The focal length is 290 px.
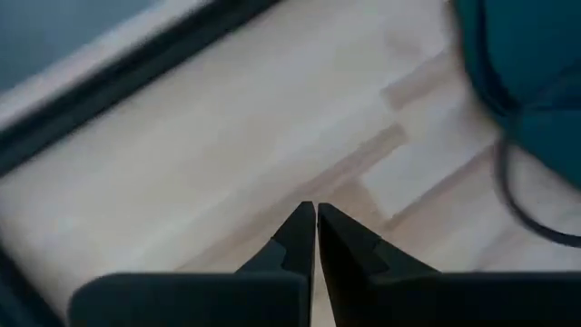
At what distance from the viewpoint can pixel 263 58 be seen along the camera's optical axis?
216mm

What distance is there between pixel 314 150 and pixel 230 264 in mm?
106

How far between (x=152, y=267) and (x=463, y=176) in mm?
251

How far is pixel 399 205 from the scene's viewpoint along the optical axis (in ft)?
0.763

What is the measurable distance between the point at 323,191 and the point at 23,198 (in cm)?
21.0

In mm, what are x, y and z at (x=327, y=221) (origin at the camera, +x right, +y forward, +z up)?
(10, 88, -16)

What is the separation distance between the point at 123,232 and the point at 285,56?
6.80 inches

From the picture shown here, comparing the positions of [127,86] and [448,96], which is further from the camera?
[448,96]

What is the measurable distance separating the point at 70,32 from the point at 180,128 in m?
0.097

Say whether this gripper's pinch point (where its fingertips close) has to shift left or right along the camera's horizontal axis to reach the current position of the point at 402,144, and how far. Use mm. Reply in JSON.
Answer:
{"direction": "right", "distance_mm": 76}

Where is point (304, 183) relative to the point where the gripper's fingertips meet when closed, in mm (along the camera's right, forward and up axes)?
(-1, 114, 6)

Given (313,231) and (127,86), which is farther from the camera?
(127,86)

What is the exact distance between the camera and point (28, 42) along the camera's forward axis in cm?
19.7

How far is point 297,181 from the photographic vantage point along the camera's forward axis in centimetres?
22.2

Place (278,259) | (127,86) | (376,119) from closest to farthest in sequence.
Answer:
(278,259) < (127,86) < (376,119)

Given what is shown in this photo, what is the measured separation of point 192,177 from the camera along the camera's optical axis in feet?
0.699

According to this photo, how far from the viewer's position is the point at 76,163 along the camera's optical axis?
0.203 meters

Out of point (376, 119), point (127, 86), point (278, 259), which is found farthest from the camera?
point (376, 119)

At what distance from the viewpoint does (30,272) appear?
0.201 meters

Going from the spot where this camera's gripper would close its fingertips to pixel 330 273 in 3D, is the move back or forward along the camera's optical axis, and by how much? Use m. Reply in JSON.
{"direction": "back", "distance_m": 0.024}

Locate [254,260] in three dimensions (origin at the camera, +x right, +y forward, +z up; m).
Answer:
(-0.008, 0.063, -0.020)

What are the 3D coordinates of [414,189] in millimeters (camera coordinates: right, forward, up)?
(97, 234, -18)

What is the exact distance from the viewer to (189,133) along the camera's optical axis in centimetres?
21.2

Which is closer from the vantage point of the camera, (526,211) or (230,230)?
(230,230)

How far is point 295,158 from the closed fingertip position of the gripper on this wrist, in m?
0.115

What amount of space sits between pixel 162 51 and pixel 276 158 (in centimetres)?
10.8

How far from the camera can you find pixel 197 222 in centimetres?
21.4
